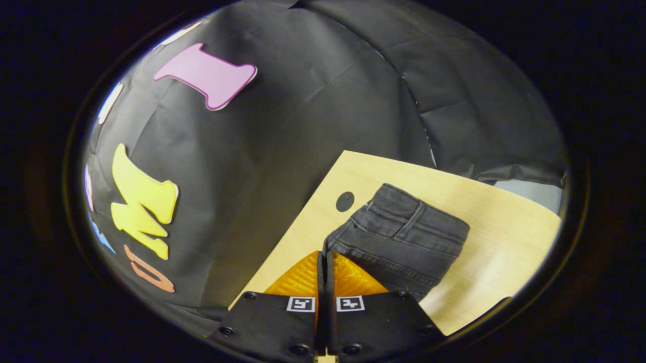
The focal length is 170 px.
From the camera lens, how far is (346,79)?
0.386 m

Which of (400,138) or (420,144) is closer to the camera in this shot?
(400,138)

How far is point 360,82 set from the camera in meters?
0.397

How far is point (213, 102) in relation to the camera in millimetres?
259

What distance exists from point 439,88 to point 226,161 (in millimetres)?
760

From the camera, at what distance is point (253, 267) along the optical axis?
503 mm

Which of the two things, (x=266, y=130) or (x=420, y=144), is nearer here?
(x=266, y=130)

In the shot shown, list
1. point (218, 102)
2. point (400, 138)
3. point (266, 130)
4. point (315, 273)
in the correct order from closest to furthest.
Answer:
point (315, 273) < point (218, 102) < point (266, 130) < point (400, 138)

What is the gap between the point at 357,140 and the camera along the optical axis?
1.635ft

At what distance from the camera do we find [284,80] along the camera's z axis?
0.337 metres

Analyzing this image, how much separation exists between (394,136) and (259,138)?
1.402 ft

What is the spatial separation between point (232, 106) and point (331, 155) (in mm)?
333

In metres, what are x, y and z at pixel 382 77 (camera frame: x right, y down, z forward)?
(0.198, -0.412, 0.397)

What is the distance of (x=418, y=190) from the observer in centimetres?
25.9

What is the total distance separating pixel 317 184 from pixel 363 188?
0.185 metres

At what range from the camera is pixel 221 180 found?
0.342 m

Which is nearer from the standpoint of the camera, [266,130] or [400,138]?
[266,130]

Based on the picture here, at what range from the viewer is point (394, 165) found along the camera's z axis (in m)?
0.331

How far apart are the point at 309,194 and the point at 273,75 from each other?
0.420 meters

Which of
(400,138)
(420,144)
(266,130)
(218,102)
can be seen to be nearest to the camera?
(218,102)

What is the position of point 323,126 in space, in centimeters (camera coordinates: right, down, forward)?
(-0.2, -19.9, 44.7)

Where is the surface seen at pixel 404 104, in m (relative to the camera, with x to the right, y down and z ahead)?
(0.293, -0.338, 0.466)
